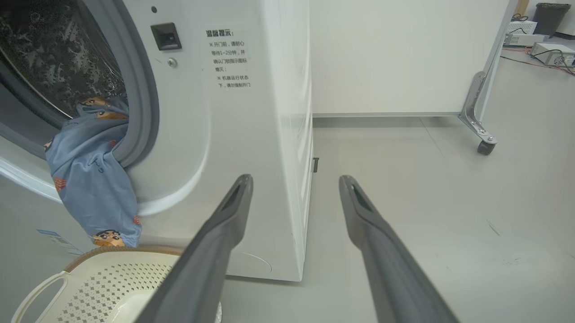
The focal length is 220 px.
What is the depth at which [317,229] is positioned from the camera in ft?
1.811

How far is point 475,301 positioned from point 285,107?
0.509m

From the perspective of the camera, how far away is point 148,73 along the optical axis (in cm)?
21.4

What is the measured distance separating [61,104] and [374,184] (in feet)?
2.404

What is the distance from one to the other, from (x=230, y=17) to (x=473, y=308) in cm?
58.8

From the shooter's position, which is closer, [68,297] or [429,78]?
[68,297]

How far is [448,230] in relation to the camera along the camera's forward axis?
518 mm

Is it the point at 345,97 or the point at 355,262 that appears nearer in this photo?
the point at 355,262

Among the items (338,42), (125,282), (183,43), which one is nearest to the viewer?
(183,43)

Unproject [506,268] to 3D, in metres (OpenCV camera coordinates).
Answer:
(0.459, 0.223, 0.437)

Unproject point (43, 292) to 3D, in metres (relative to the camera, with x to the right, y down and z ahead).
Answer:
(-0.404, 0.220, 0.342)

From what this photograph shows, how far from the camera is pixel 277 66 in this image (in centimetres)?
18.9

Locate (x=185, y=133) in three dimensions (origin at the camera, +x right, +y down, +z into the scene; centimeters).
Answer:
(-11.4, -3.1, 25.1)

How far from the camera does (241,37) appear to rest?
0.163 m

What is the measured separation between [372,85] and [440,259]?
1.838ft

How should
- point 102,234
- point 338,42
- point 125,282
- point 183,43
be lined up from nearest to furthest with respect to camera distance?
point 183,43
point 102,234
point 125,282
point 338,42

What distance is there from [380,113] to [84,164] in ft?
2.780

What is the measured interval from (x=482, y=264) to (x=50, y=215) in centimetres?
86.1

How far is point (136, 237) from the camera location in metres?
0.330

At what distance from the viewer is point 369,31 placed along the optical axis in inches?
26.06

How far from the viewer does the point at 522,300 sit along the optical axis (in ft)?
1.269

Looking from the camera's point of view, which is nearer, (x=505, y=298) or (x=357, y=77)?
(x=505, y=298)

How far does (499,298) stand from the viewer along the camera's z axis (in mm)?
396
